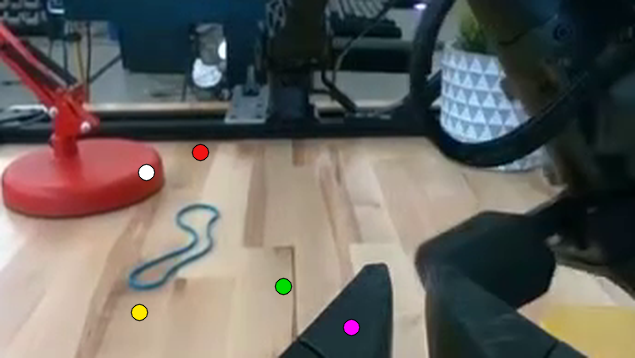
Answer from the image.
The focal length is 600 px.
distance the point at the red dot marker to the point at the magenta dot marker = 58 cm
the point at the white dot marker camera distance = 55 cm
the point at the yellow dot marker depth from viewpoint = 40 cm
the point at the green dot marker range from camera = 42 cm
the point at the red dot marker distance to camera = 64 cm
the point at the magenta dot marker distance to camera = 8 cm
